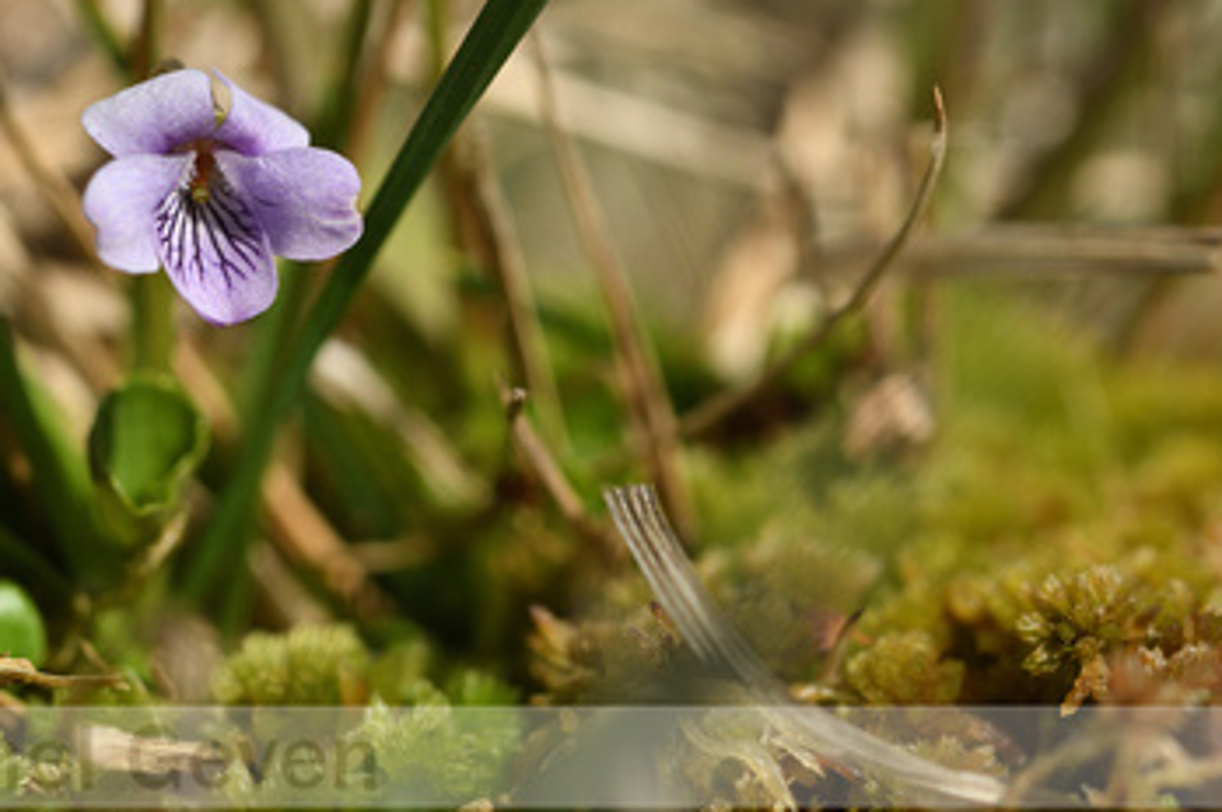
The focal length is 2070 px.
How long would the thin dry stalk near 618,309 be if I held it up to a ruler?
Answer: 31 mm
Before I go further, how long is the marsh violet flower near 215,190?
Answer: 14 mm
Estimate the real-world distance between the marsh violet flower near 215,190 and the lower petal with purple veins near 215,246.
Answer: 3 mm
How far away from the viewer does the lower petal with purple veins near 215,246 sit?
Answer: 99 mm
